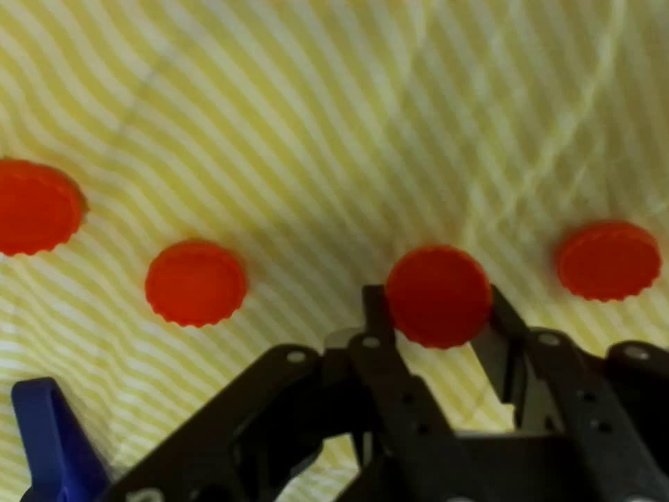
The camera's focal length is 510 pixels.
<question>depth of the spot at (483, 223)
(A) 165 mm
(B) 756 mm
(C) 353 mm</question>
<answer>(A) 165 mm</answer>
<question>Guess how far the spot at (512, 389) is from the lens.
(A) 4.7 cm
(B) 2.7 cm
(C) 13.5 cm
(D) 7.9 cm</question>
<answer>(C) 13.5 cm</answer>
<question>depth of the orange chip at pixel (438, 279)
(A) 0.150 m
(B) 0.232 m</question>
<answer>(A) 0.150 m</answer>
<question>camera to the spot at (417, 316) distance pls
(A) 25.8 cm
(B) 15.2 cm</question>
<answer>(B) 15.2 cm</answer>
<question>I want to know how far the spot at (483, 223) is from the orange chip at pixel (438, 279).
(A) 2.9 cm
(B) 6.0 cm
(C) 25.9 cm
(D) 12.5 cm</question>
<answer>(A) 2.9 cm</answer>
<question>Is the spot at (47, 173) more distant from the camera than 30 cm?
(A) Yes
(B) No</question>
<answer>(B) No</answer>
